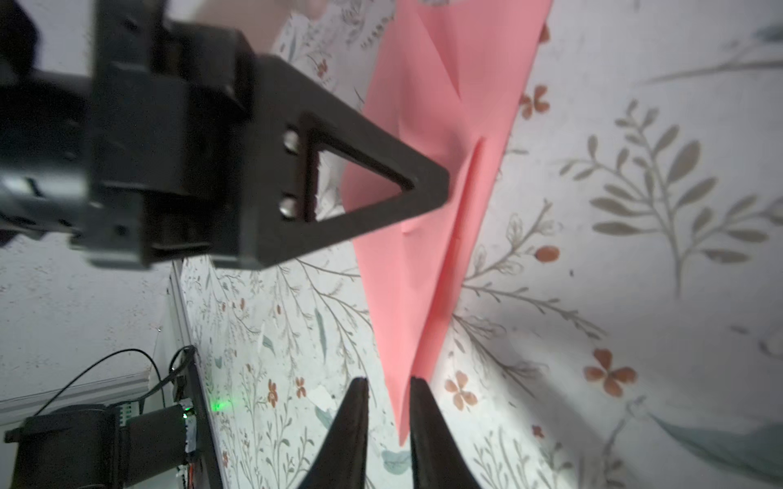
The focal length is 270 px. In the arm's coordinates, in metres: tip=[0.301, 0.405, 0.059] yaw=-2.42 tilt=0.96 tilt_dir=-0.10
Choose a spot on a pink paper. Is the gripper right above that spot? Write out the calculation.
Pink paper: at (455, 56)
Where the gripper would land: (447, 369)
Offset right in the picture ~ 0.015 m
Offset up in the picture ~ 0.135 m
Picture right, in the arm's axes = (cos(yaw), sin(yaw)) = (cos(-2.42), sin(-2.42)) = (-0.751, -0.661)
Picture up, in the arm's axes = (-sin(yaw), cos(yaw)) = (0.661, -0.751)
Move = offset right * picture right + offset up * picture up = 0.015 * (-0.751, -0.661) + 0.135 * (0.661, -0.751) = (0.078, -0.111) m
New position = tip + move = (0.301, 0.405) + (0.078, -0.111) = (0.379, 0.294) m
Distance to move = sqrt(0.078**2 + (-0.111)**2) = 0.136 m
Lined up (within 0.02 m)? 0.136 >= 0.02, so no
